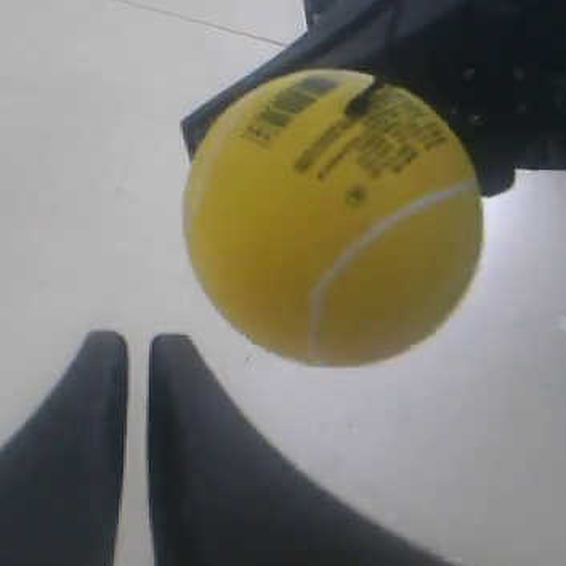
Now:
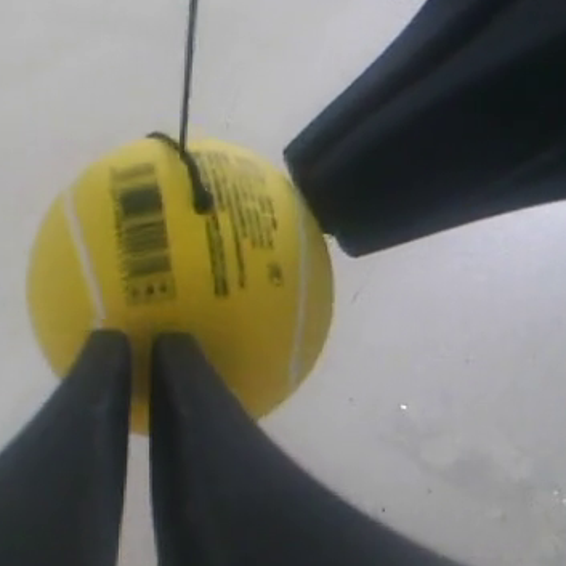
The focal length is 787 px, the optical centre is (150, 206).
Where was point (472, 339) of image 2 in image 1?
[357, 405]
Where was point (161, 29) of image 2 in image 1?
[55, 96]
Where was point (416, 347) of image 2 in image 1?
[306, 411]
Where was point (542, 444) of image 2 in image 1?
[424, 506]
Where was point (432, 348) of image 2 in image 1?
[321, 413]
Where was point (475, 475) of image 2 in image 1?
hidden
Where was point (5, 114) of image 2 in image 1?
out of view
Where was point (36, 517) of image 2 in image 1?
on the gripper
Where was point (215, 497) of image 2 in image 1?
on the gripper
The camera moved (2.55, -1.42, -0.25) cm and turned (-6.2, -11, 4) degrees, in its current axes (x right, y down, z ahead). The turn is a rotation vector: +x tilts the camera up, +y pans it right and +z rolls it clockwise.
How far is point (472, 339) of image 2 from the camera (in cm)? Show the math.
Same point in image 1: (357, 405)
Lens distortion: small
Corrected for the turn = (357, 405) rotated by (6.2, 11, -4) degrees = (534, 307)
Parallax in x = 534 - 472 = 62 px
Pixels from centre = 534 - 150 = 384 px
Depth = (focal length · move right - pixels from centre · move ahead) / parallax = (787 · 2.55 - 384 · (-0.25)) / 62 = (2006.85 - (-96)) / 62 = 2102.85 / 62 = 33.9 cm
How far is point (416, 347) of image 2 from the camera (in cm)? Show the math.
Same point in image 1: (306, 411)
Lens distortion: small
Corrected for the turn = (306, 411) rotated by (6.2, 11, -4) degrees = (478, 314)
Parallax in x = 478 - 416 = 62 px
Pixels from centre = 478 - 150 = 328 px
Depth = (focal length · move right - pixels from centre · move ahead) / parallax = (787 · 2.55 - 328 · (-0.25)) / 62 = (2006.85 - (-82)) / 62 = 2088.85 / 62 = 33.7 cm
